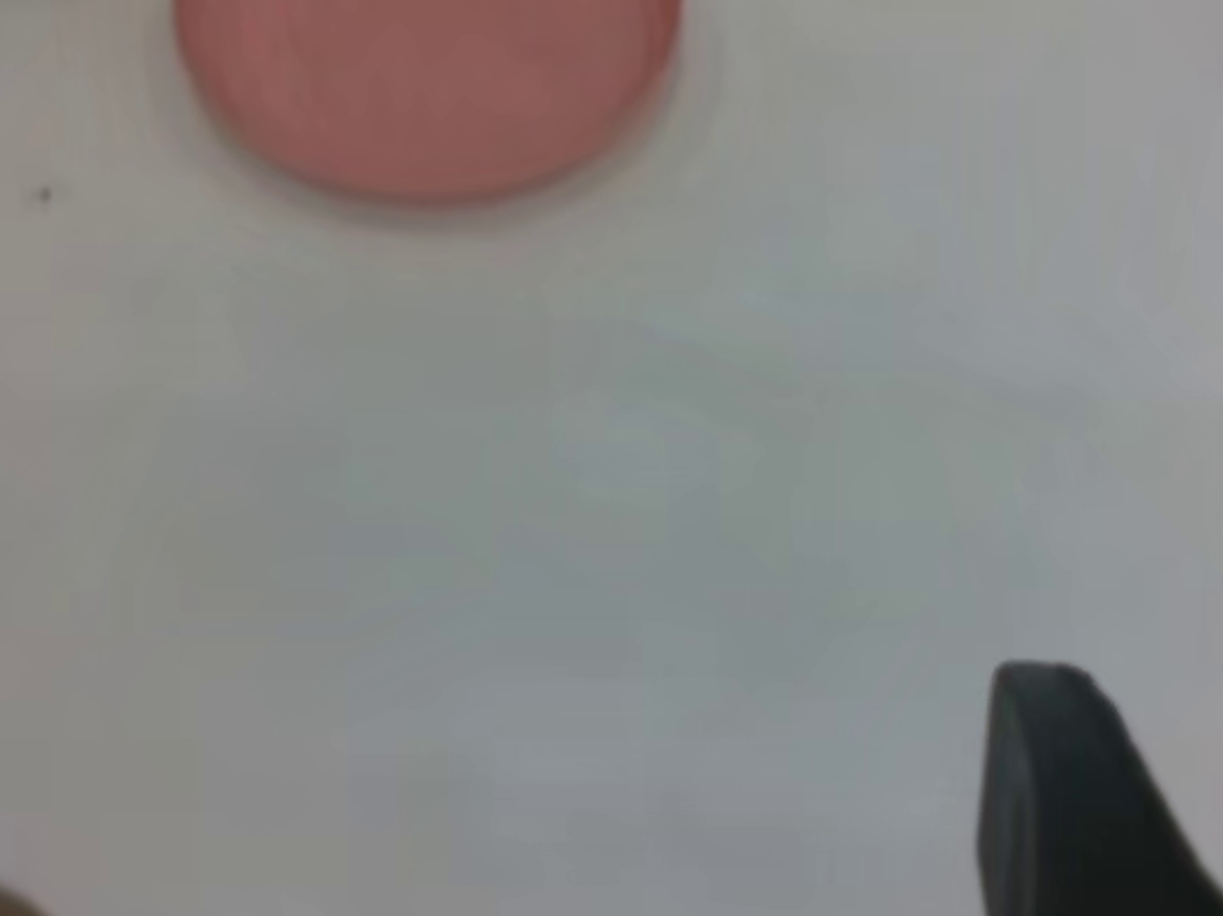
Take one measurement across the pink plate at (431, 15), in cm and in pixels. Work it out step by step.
Actual size ≈ 20.2 cm
Edge pixels: (174, 26), (678, 26)
Size in the image = 678 − 174 = 504 px
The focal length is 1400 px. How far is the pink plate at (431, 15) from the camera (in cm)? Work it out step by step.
Distance from the camera = focal length × actual size ÷ size in the image = 1400 × 20.2 ÷ 504 = 56.1 cm
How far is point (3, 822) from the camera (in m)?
0.41
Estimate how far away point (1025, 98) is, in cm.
57.8
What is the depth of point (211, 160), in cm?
54.3
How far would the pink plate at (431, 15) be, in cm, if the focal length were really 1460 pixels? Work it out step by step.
Distance from the camera = focal length × actual size ÷ size in the image = 1460 × 20.2 ÷ 504 = 58.5 cm
